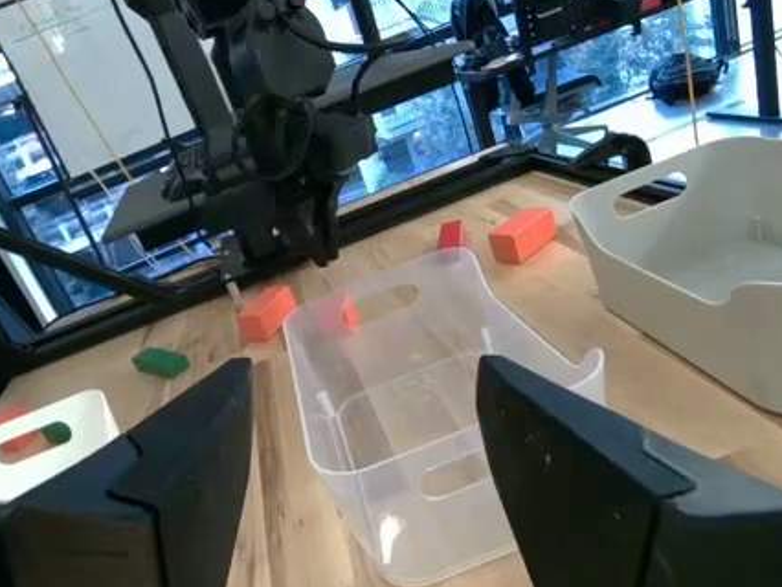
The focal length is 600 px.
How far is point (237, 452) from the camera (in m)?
0.091
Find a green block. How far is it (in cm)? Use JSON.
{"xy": [164, 362], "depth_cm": 59.8}
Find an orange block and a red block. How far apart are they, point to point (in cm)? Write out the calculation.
Orange block: pixel (527, 232), depth: about 54.9 cm
Red block: pixel (454, 230), depth: about 63.9 cm
Gap in the image plane: about 4.8 cm
Depth gap = 63.9 - 54.9 = 9.0 cm
Distance = sqrt(gap in the image plane^2 + depth gap^2) = sqrt(4.8^2 + 9.0^2) = 10.2 cm
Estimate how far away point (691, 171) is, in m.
0.432
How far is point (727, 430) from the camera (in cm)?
30.1
